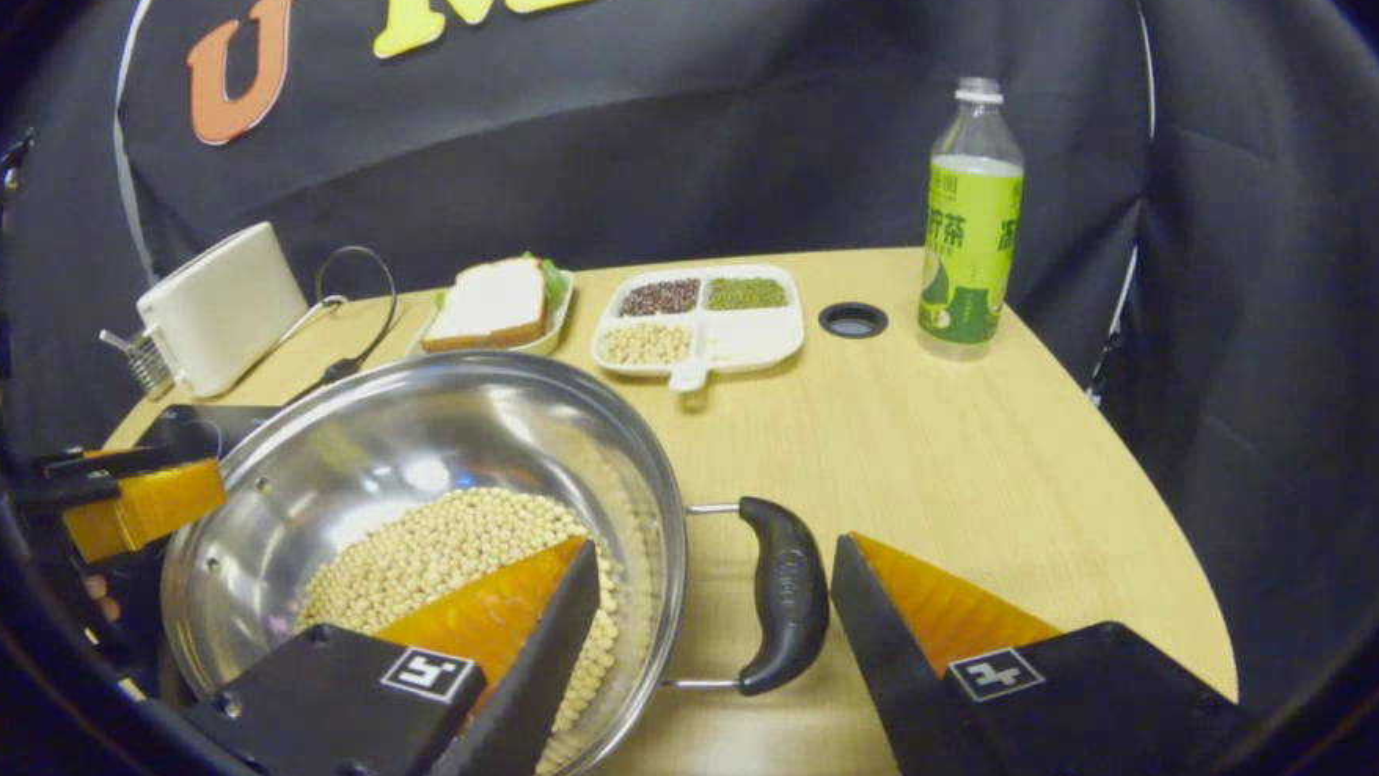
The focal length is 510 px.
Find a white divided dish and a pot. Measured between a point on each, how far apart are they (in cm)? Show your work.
White divided dish: pixel (738, 338), depth ≈ 36.7 cm
Pot: pixel (437, 424), depth ≈ 26.1 cm
Gap in the image plane ≈ 18.8 cm
Depth gap = 36.7 - 26.1 = 10.6 cm
Distance = √(gap in the image plane² + depth gap²) = √(18.8² + 10.6²) = 21.6 cm
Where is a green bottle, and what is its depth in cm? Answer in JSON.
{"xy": [976, 154], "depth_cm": 24.8}
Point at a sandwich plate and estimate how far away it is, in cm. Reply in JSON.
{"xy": [556, 322], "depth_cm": 41.8}
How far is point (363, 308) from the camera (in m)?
0.541
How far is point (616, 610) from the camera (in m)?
0.181
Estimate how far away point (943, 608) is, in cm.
9.5
